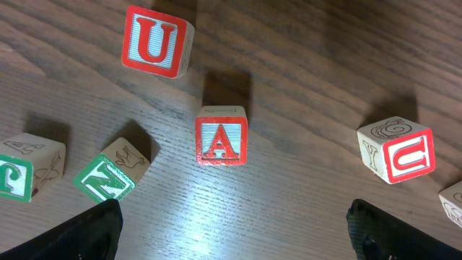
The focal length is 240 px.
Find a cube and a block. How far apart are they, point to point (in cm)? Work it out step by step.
Cube: at (32, 154), depth ~ 14.4 cm
Block: at (397, 147), depth ~ 13.9 cm
Offset in the image plane ~ 22.3 cm
Depth offset = 14.4 - 13.9 = 0.5 cm
Straight-line distance = sqrt(offset in the image plane**2 + depth offset**2) = sqrt(22.3**2 + 0.5**2) = 22.3 cm
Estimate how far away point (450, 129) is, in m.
0.169
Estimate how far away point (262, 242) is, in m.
0.197
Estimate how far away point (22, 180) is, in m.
0.141
